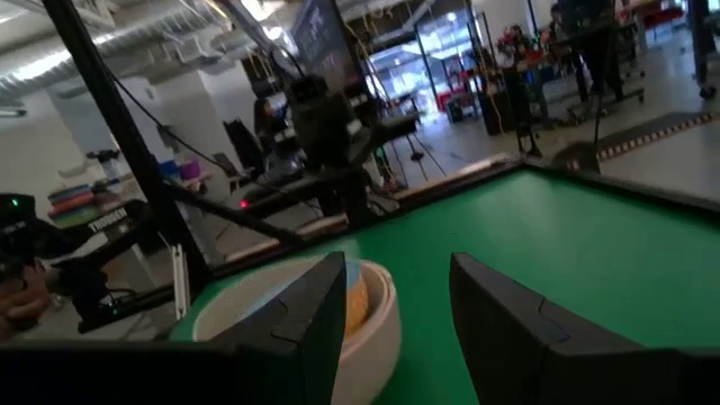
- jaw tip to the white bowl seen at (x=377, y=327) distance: 18 centimetres
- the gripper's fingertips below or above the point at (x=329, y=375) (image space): above
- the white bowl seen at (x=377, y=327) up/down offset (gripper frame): down by 13 centimetres
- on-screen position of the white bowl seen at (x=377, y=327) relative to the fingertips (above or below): below
